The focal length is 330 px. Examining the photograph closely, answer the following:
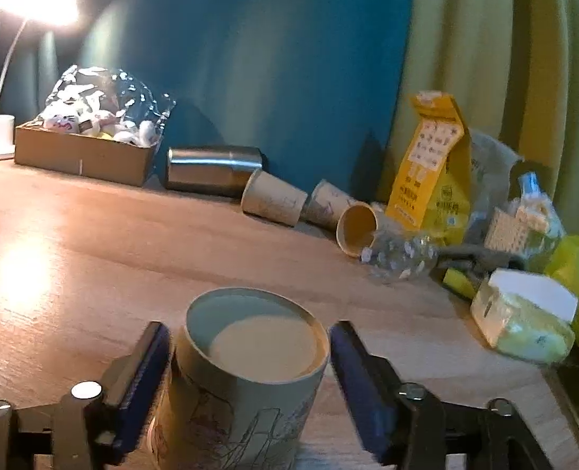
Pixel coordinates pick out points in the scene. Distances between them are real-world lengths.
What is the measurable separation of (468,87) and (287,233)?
19.57 inches

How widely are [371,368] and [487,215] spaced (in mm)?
509

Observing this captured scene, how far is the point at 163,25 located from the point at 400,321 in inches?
23.15

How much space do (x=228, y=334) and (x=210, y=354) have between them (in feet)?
0.040

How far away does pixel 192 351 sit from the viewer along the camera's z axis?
0.295 ft

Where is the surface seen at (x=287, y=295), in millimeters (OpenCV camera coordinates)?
(-2, 55, 294)

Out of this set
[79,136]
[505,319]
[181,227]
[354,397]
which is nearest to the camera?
[354,397]

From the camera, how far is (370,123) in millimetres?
612

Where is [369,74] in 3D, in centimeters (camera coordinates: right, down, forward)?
(16.1, -30.6, 56.6)

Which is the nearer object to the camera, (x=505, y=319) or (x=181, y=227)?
(x=505, y=319)

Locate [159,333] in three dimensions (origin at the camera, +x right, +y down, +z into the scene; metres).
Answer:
(-0.043, 0.033, 0.100)

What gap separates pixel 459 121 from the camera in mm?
408

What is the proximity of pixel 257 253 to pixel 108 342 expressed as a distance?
20.8cm

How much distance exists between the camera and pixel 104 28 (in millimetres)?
434

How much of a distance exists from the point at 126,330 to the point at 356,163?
0.542 m

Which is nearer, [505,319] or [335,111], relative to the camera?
[505,319]

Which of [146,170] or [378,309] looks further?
[146,170]

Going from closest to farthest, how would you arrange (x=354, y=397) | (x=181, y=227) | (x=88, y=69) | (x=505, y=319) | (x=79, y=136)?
1. (x=354, y=397)
2. (x=505, y=319)
3. (x=181, y=227)
4. (x=79, y=136)
5. (x=88, y=69)

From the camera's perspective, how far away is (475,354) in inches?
10.70

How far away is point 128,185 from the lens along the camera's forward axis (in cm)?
45.4

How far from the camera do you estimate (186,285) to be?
10.31 inches

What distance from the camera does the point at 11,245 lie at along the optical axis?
0.218 metres

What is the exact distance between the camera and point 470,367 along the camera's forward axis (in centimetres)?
24.9
